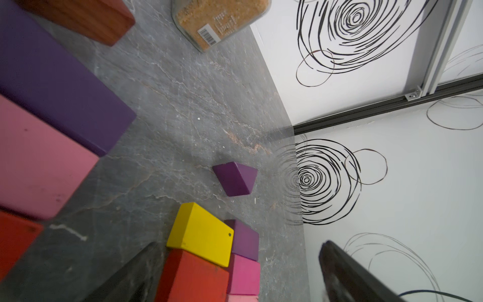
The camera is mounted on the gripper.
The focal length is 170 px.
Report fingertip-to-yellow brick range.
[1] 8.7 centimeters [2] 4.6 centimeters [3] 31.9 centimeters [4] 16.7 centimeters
2
